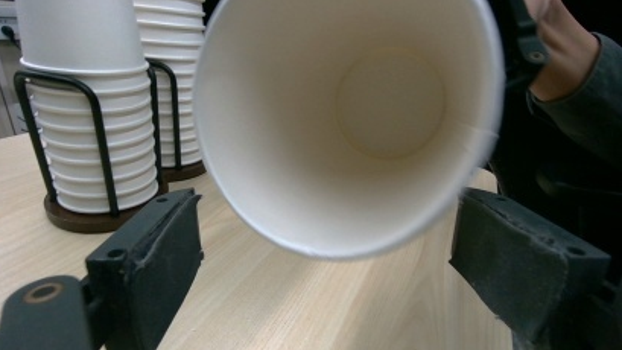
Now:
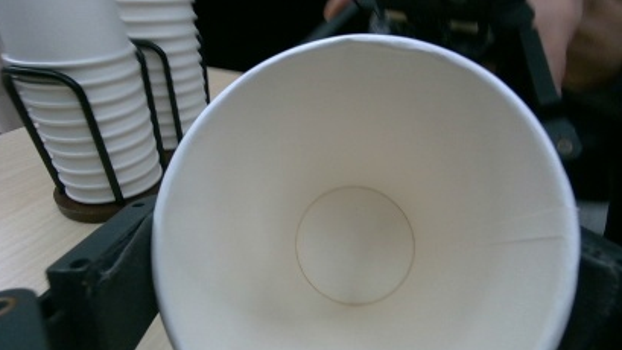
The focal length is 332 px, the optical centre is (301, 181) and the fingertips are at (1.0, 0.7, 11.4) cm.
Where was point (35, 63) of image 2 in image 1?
[52, 68]
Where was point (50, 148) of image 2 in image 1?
[51, 153]
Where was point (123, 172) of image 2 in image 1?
[122, 183]
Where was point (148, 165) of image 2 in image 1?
[146, 179]
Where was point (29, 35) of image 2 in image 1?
[51, 41]
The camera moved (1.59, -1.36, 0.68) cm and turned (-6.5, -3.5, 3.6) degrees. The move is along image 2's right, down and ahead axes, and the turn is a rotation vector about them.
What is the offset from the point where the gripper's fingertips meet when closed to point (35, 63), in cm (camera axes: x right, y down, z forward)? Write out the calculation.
Same point in image 1: (52, 68)
Lens distortion: small
Without the rotation = (52, 68) rotated by (6.5, 3.5, -3.6) degrees = (65, 46)
Parallax in x = 65 - 35 = 30 px
Pixels from centre = 65 - 301 = -236 px
Depth = (focal length * move right - pixels from centre * move ahead) / parallax = (332 * 1.59 - (-236) * 0.68) / 30 = (527.88 - (-160.48)) / 30 = 688.36 / 30 = 22.9 cm
Right of the camera ≈ -18.6 cm
Down from the camera ≈ -8.3 cm
Offset = (right, down, depth) - fingertips = (-18.6, -8.3, 22.9) - (1.0, 0.7, 11.4) = (-19.6, -9.0, 11.5) cm
Between the fingers? no
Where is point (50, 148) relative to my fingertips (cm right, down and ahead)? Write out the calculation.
Same point in image 1: (51, 153)
Lens distortion: small
Without the rotation = (51, 153) rotated by (6.5, 3.5, -3.6) degrees = (76, 131)
Parallax in x = 76 - 50 = 26 px
Pixels from centre = 76 - 301 = -225 px
Depth = (focal length * move right - pixels from centre * move ahead) / parallax = (332 * 1.59 - (-225) * 0.68) / 26 = (527.88 - (-153)) / 26 = 680.88 / 26 = 26.2 cm
Right of the camera ≈ -20.0 cm
Down from the camera ≈ -2.7 cm
Offset = (right, down, depth) - fingertips = (-20.0, -2.7, 26.2) - (1.0, 0.7, 11.4) = (-21.0, -3.4, 14.8) cm
Between the fingers? no
